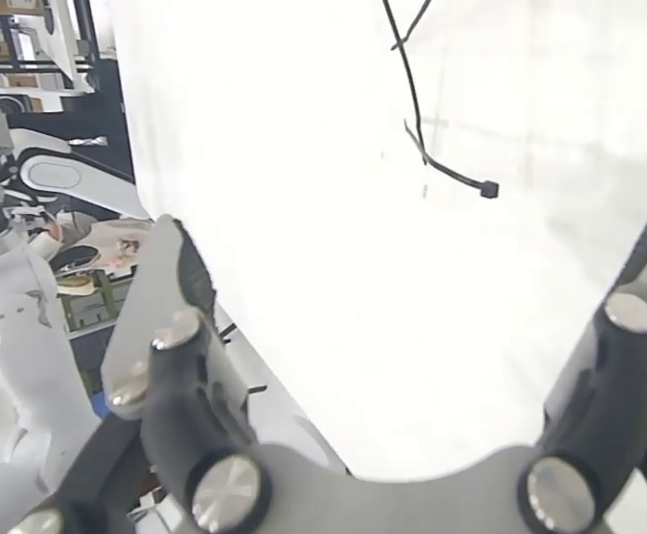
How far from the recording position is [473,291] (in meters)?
0.188

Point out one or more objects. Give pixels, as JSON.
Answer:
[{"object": "zip ties", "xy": [404, 42]}]

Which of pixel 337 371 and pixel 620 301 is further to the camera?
pixel 337 371

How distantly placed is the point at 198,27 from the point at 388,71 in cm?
27.6

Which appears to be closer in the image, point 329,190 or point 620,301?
point 620,301

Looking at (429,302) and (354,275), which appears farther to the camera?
(354,275)

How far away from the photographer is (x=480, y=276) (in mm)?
181

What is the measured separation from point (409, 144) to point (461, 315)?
8.5 centimetres

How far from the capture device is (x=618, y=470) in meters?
0.062

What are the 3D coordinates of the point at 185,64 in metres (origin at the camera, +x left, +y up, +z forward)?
(0.137, 0.210, 0.453)

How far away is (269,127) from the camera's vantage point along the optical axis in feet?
1.108

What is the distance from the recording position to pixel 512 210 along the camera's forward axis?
0.503 feet

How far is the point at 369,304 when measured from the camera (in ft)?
0.906

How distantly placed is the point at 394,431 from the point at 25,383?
1.924 ft

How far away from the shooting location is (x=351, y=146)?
24.2 cm

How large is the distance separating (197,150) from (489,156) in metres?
0.416

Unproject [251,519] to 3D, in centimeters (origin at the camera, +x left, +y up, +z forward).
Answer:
(0.8, -3.1, 6.6)

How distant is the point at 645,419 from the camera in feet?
0.208
